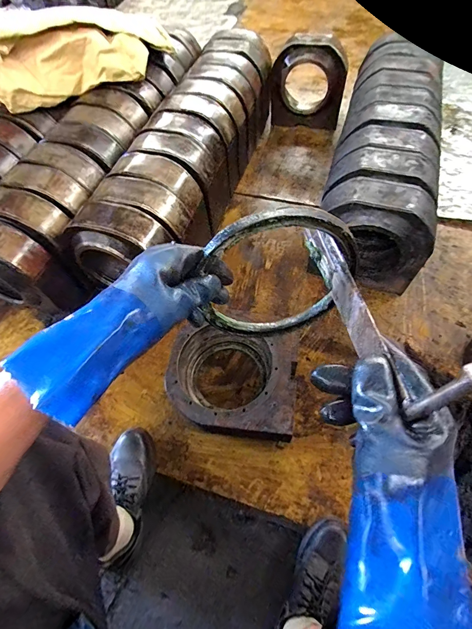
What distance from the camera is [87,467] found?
43.6 centimetres

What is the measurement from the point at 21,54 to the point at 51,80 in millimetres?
87

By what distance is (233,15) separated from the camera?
1.999 m

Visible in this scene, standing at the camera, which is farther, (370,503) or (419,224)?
(419,224)

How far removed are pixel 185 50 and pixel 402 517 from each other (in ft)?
5.278

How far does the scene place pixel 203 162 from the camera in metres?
0.964

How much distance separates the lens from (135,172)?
884 mm

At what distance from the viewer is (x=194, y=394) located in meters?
0.857

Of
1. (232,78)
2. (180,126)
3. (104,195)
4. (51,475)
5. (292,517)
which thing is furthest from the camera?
(232,78)

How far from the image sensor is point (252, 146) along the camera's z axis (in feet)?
4.520

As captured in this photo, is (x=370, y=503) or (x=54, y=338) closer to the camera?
(x=370, y=503)

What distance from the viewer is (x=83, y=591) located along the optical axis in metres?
0.401

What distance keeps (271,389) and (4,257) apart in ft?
2.369

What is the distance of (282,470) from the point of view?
2.538 ft

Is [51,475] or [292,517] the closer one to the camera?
[51,475]

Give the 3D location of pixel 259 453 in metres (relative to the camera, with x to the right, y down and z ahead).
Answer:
(0.056, 0.336, 0.798)

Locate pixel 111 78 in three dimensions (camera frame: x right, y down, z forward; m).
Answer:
(-0.393, -0.742, 1.038)

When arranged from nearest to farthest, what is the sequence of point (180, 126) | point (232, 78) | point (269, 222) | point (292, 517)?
point (269, 222) → point (292, 517) → point (180, 126) → point (232, 78)

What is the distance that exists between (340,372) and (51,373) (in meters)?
0.253

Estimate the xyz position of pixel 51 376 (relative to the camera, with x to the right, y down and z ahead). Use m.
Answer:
(-0.151, 0.051, 0.269)

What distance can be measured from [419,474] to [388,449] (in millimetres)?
25

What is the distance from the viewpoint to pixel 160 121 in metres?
1.014

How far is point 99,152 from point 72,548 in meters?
1.009
